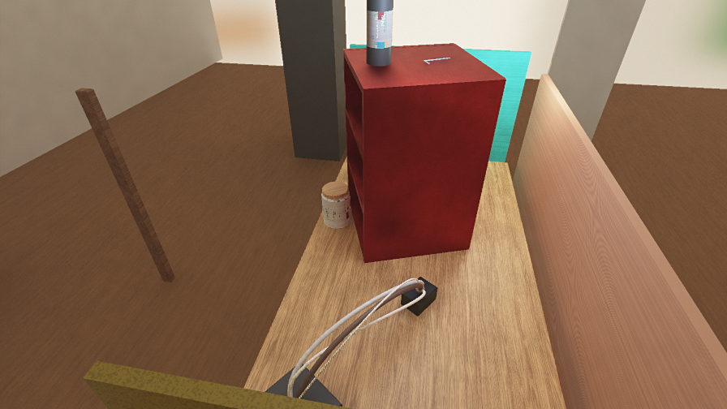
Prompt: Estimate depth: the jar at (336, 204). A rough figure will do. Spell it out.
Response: one hundred eleven centimetres

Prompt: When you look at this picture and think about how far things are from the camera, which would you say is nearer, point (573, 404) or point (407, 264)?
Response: point (573, 404)

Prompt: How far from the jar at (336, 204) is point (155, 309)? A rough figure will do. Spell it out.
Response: one hundred fifty-six centimetres

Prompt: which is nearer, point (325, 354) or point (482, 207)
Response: point (325, 354)

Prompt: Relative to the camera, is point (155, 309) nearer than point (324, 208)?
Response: no

